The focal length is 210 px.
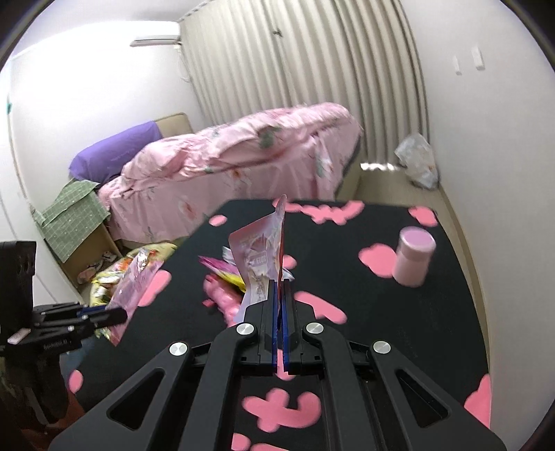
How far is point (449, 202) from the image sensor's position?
1.114m

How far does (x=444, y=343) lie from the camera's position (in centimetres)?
16.6

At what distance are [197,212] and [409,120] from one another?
2079 mm

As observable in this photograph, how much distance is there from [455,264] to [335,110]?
1056 millimetres

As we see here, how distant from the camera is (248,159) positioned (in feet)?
1.879

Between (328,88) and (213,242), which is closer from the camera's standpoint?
(213,242)

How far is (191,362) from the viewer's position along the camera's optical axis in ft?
0.210

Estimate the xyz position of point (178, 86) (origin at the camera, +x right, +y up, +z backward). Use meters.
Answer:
(-1.354, 1.998, -2.169)

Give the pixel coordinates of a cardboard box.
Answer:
(87, 239)

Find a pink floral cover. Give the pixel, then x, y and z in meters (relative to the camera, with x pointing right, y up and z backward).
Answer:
(243, 163), at (-0.101, 0.202, -0.592)

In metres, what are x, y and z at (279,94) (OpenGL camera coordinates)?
(0.014, 1.572, -2.057)

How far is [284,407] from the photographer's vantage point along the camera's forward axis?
0.156 m

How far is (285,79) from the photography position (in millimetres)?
1906

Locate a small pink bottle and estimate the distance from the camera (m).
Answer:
(415, 257), 0.231 m

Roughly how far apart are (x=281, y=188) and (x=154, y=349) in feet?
1.596

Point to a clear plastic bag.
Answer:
(418,160)

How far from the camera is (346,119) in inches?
43.11

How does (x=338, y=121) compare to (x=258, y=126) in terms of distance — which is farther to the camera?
(x=338, y=121)

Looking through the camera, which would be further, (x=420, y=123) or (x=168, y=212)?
(x=420, y=123)

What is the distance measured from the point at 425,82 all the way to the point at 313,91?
3.852 feet

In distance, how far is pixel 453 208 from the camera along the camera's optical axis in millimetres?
1049
